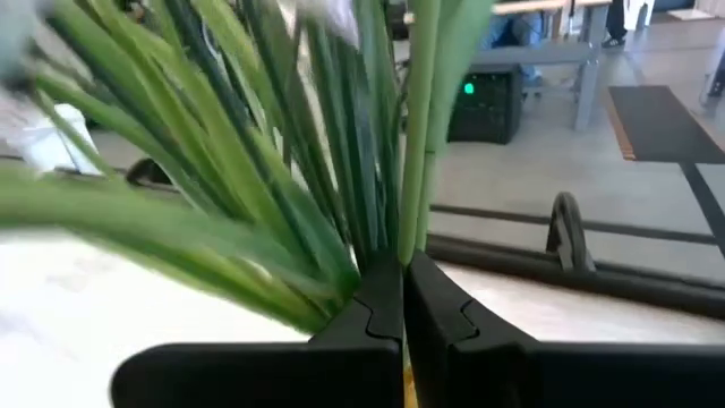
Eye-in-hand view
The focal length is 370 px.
**Question:** I'm trying to figure out if the spot at pixel (517, 51) or the spot at pixel (641, 87) is closer to the camera. Which?
**Answer:** Comparing how far the spot at pixel (517, 51) and the spot at pixel (641, 87) are from the camera, the nearer is the spot at pixel (517, 51).

**Question:** How far into the scene is the spot at pixel (530, 175), counting from the camera? In cm, please.
**Answer:** The depth of the spot at pixel (530, 175) is 216 cm.

**Question:** How far does the spot at pixel (466, 183) lie from the point of view of this shot? In cm, please.
**Answer:** The spot at pixel (466, 183) is at a depth of 222 cm.

**Question:** Can you estimate how far the spot at pixel (656, 179) is from the spot at pixel (517, 51)? In cm, please.
**Answer:** The vector from the spot at pixel (517, 51) to the spot at pixel (656, 179) has a length of 132 cm.

**Question:** Determine the distance from the spot at pixel (677, 288) to the spot at pixel (509, 228). In cm, please.
**Answer:** The direct distance between the spot at pixel (677, 288) and the spot at pixel (509, 228) works out to 155 cm.

**Question:** The spot at pixel (509, 228): less than 90 cm from camera? (yes/no)
**Answer:** no

